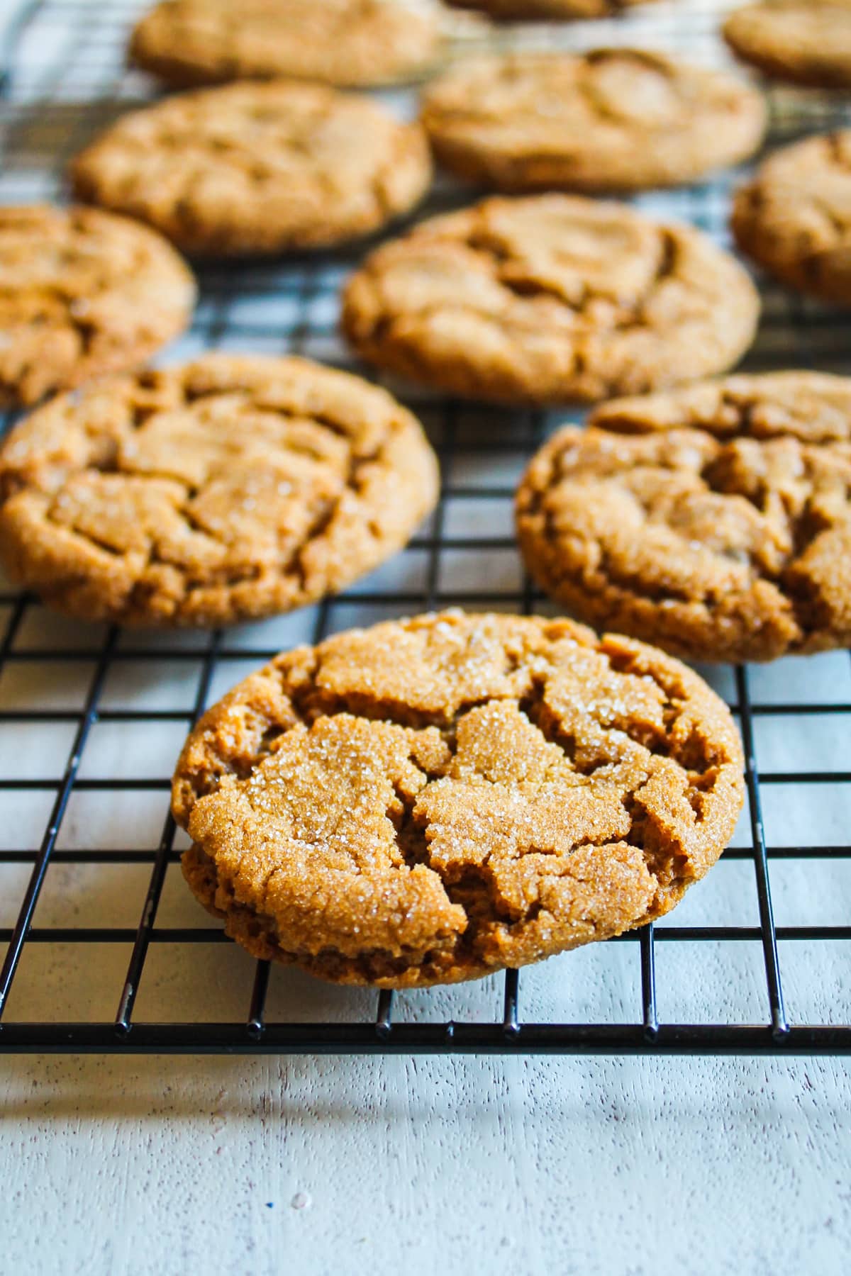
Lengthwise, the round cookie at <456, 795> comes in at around 3.1 inches.
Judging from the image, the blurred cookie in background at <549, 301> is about 3.1 inches long.
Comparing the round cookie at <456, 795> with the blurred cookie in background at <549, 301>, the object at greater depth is the blurred cookie in background.
